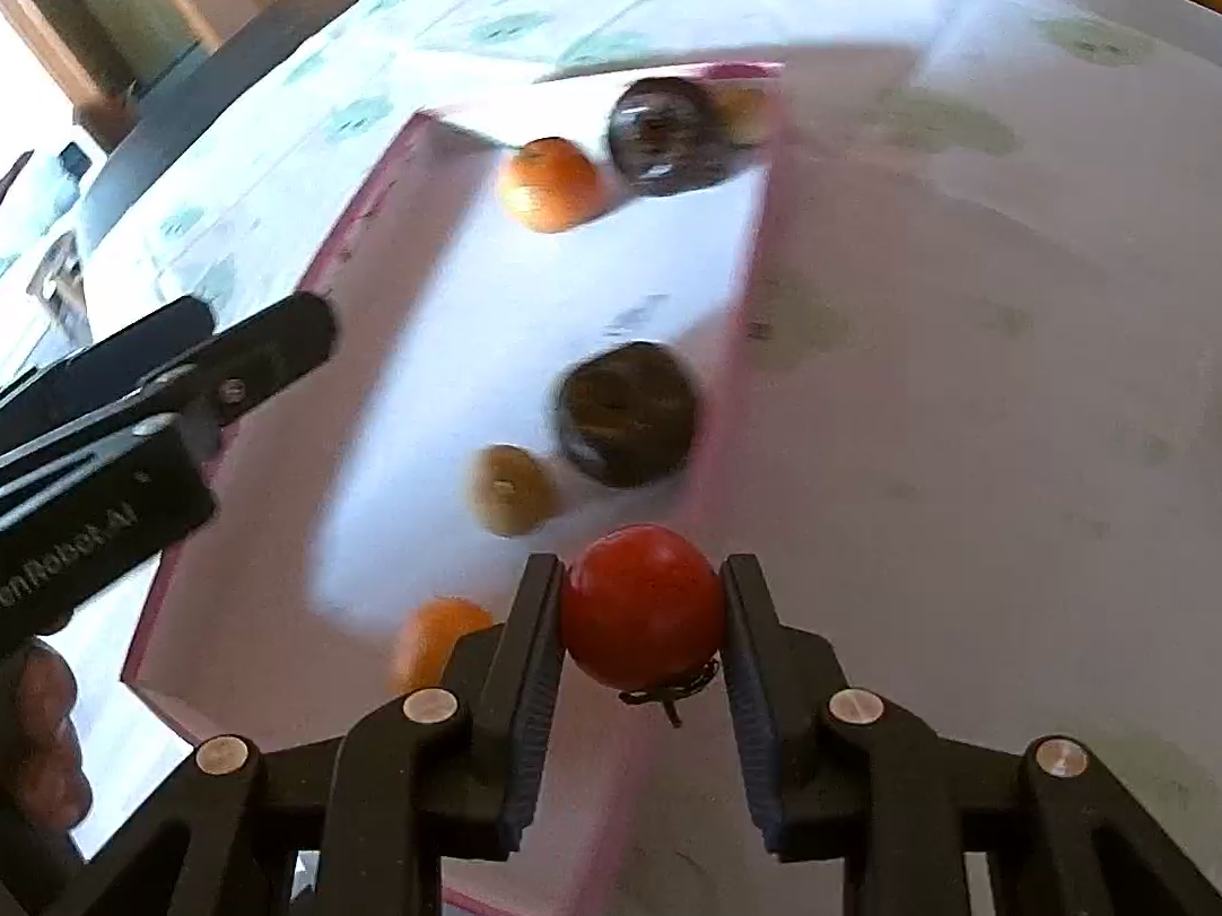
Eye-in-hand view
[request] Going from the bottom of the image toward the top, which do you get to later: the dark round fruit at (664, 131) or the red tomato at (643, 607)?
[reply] the dark round fruit
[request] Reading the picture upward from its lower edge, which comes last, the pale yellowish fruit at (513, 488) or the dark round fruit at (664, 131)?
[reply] the dark round fruit
